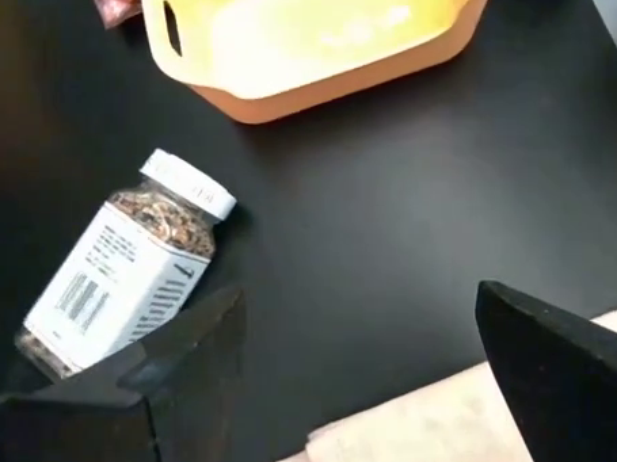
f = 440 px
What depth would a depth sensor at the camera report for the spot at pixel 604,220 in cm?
18.5 cm
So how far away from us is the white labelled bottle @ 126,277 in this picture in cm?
18.8 cm
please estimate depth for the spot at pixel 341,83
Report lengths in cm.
20.3 cm
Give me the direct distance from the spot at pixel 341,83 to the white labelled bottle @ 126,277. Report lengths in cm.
12.8 cm
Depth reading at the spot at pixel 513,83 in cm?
21.0 cm
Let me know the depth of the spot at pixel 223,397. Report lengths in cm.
8.3 cm
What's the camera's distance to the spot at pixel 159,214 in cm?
19.3 cm
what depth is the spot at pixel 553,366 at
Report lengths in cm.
7.5 cm
